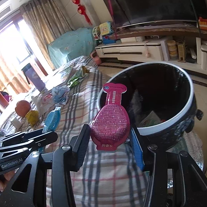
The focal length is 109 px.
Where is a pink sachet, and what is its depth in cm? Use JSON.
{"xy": [111, 124], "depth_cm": 11.5}
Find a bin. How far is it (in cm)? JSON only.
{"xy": [185, 110], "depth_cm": 12.9}
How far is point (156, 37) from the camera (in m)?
0.94
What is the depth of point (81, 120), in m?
0.25
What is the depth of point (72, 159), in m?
0.07
